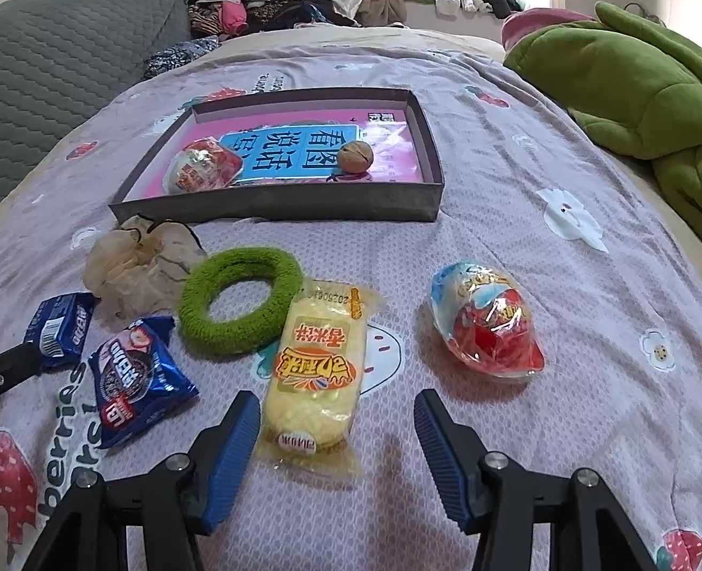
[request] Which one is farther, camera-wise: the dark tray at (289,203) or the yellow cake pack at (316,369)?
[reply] The dark tray.
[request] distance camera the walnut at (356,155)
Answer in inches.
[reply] ~10.8 inches.
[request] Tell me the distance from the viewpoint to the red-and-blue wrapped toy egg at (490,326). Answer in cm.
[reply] ~13.8 centimetres.
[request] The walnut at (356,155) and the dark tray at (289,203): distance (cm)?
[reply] ~7.7 centimetres.
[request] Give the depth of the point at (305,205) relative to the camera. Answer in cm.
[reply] ~24.9 centimetres.
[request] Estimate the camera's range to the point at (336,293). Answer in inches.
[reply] ~6.5 inches.
